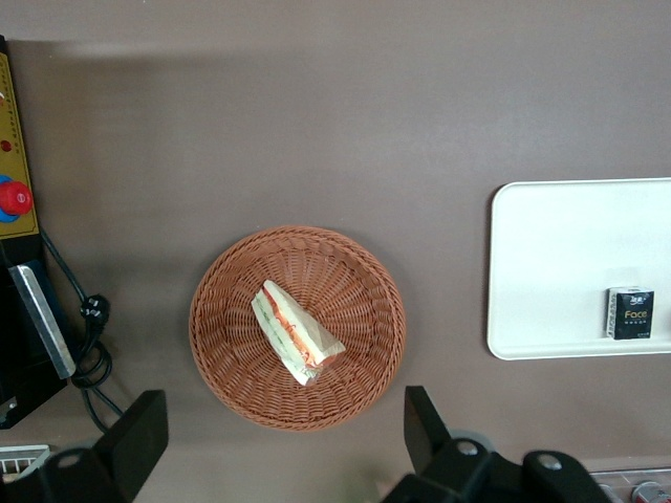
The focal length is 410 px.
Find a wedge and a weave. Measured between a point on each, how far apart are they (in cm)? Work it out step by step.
Wedge: pixel (296, 332), depth ≈ 51.3 cm
Weave: pixel (356, 271), depth ≈ 57.3 cm
Difference across the image ≈ 10.9 cm
Depth difference = 57.3 − 51.3 = 6.0 cm
Straight-line distance = √(difference across the image² + depth difference²) = √(10.9² + 6.0²) = 12.4 cm
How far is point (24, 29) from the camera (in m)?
0.530
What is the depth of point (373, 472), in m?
0.653
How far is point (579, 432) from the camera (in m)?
0.648
